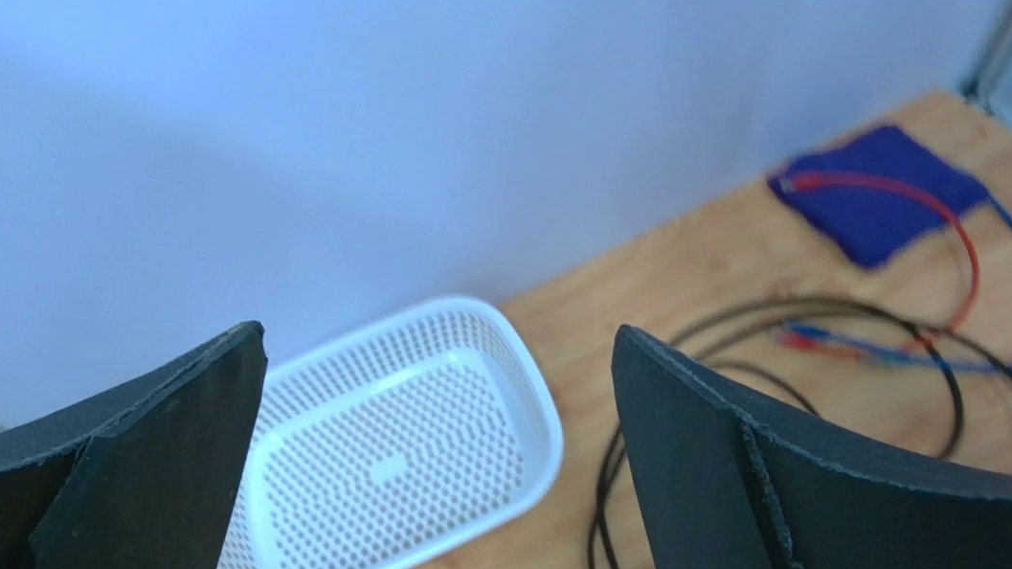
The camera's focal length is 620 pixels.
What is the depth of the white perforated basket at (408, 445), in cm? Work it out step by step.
Physical span ≈ 22.7 cm
Edges: (314, 351), (412, 566)
Apparent span = √((412 − 314)² + (566 − 351)²) = 236 px
Distance = focal length × physical span / apparent span = 620 × 22.7 / 236 = 59.6 cm
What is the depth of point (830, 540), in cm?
6.6
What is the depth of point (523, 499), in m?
0.54
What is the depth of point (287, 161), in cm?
49.2
